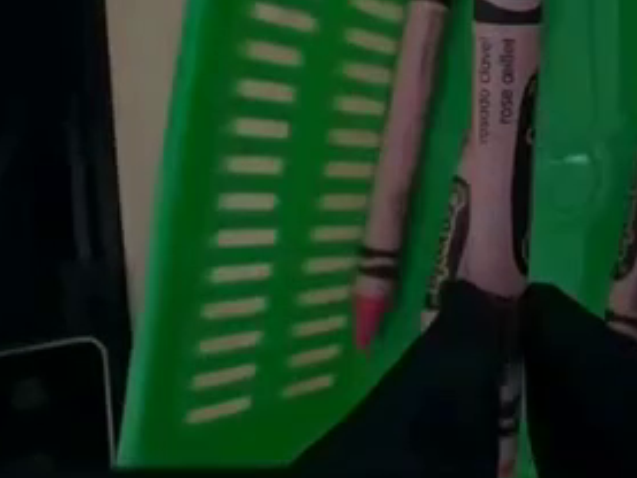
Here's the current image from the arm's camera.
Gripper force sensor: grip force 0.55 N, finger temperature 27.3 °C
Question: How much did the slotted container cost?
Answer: Can't tell from the photo.

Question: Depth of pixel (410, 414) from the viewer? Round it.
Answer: About 3 inches.

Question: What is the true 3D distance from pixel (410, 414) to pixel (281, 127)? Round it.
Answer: About 4 inches.

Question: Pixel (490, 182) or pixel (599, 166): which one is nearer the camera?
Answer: Pixel (490, 182).

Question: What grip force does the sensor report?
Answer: 0.55 N

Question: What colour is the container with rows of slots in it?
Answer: The slotted container is green.

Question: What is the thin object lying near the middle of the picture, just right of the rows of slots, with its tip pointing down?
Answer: It is a crayon.

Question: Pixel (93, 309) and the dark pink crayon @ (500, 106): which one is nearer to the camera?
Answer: The dark pink crayon @ (500, 106).

